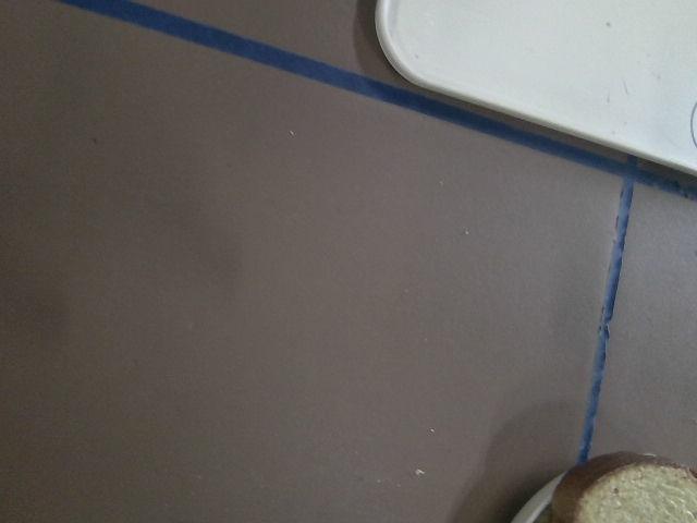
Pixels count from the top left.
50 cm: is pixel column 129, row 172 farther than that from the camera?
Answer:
Nope
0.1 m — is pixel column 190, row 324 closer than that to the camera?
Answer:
Nope
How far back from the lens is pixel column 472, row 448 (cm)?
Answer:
30 cm
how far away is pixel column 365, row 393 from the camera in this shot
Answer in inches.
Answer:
11 in
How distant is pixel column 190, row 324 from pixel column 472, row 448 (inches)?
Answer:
7 in
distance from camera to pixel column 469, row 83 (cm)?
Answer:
28 cm
